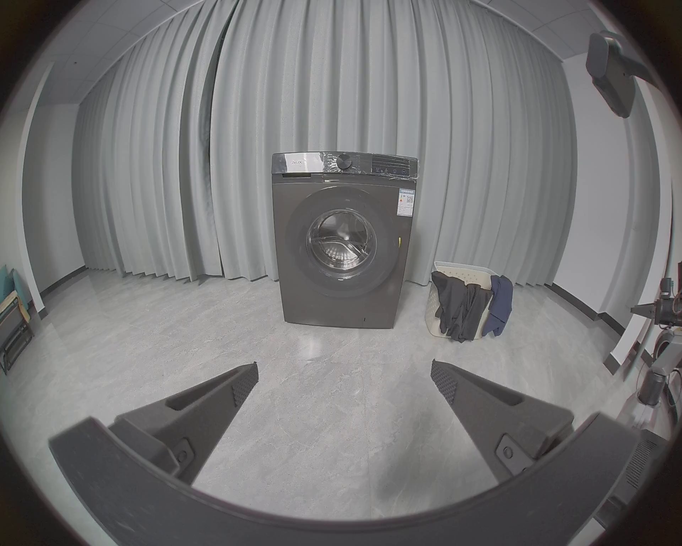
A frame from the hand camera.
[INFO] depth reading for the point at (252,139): 41.4 inches.
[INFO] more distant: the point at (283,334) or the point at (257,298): The point at (257,298).
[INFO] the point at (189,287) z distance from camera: 50.2 inches.
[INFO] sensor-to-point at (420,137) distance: 39.2 inches.
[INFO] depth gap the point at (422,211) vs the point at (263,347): 17.9 inches.
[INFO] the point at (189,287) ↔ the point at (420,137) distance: 81.9 inches.
